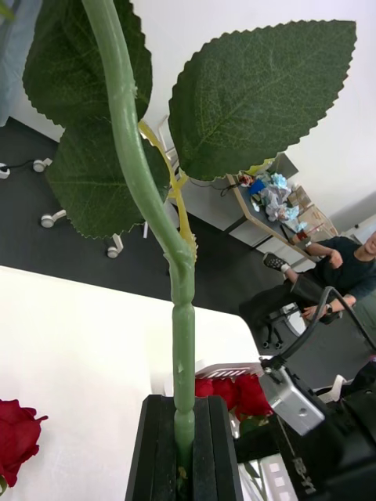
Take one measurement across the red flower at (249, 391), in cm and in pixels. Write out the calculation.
Real span ≈ 8.3 cm
Opposite edges: (247, 374), (254, 415)
Span in the image = √((254 - 247)² + (415 - 374)²) = 42 px
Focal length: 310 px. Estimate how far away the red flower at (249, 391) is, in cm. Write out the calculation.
Depth = focal length · real span / span in the image = 310 · 8.3 / 42 = 61.3 cm
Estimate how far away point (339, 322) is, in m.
4.80
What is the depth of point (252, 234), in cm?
352.3
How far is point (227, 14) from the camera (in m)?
1.59
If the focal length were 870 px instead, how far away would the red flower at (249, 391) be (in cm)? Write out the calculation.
Depth = focal length · real span / span in the image = 870 · 8.3 / 42 = 171.9 cm
